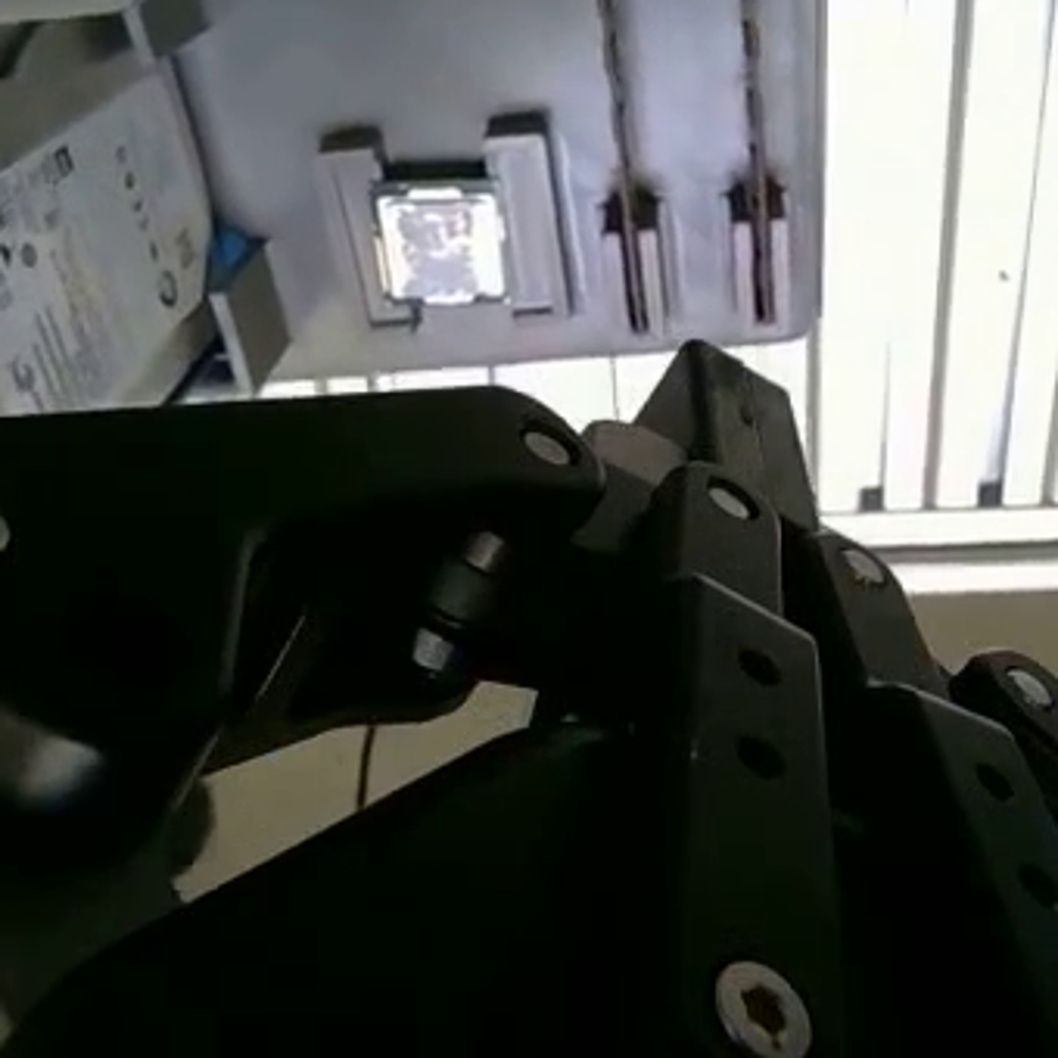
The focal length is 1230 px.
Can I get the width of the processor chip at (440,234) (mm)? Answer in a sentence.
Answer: Width-wise, the processor chip at (440,234) comes in at 35 millimetres.
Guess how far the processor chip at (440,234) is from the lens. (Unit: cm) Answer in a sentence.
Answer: Relative to the camera, the processor chip at (440,234) sits at a depth of 34.6 centimetres.
